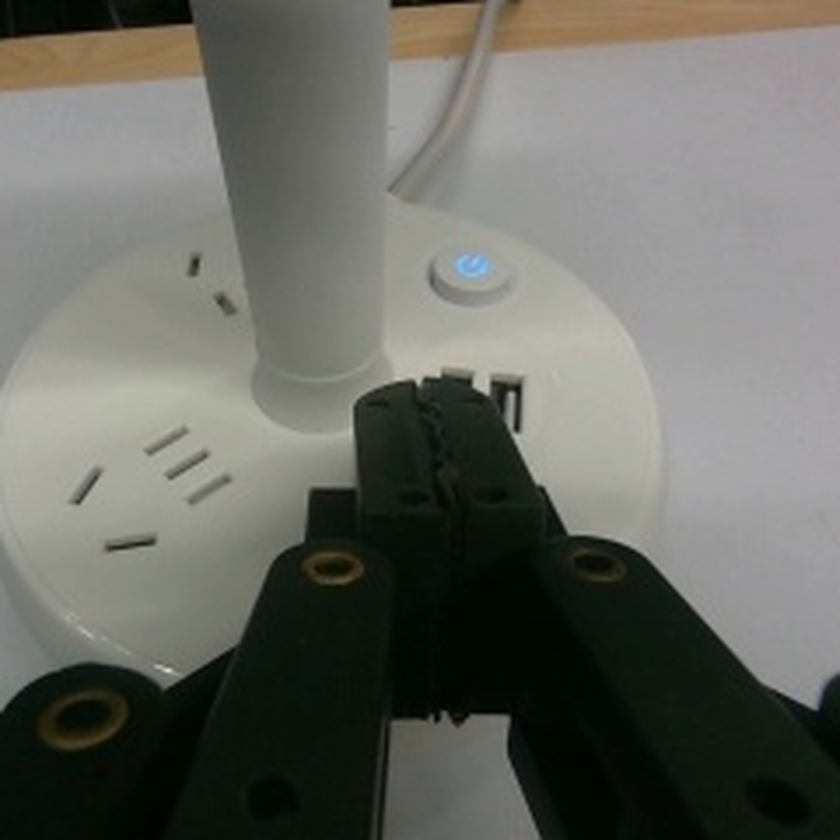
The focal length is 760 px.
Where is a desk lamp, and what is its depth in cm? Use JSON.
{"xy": [190, 376], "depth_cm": 13.5}
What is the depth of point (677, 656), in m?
0.06
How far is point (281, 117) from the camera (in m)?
0.09
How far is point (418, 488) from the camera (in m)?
0.08
